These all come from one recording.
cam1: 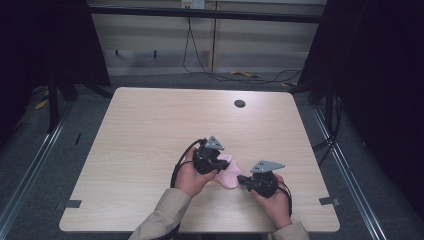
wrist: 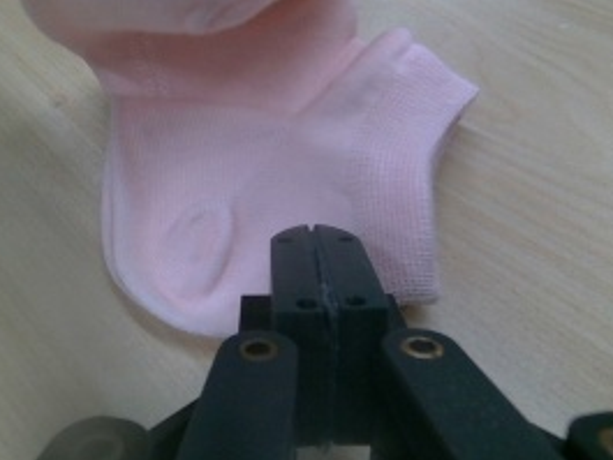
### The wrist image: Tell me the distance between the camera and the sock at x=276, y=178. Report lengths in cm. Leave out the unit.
11.9

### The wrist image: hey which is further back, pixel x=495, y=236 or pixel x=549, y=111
pixel x=549, y=111

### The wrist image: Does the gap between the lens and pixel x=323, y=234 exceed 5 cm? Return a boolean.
true

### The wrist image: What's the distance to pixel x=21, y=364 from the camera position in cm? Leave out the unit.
10.8

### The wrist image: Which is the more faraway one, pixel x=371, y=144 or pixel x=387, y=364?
pixel x=371, y=144

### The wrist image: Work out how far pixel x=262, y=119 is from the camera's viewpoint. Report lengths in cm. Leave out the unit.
13.4

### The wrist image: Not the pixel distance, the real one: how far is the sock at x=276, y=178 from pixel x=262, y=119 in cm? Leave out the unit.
2.4

